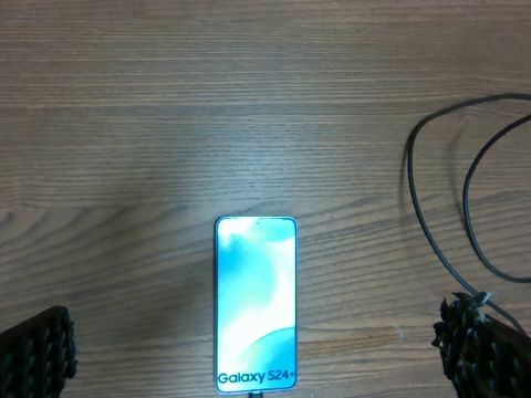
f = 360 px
Question: How big is the gap between the gripper tips and the phone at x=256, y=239?
Answer: 23.4 centimetres

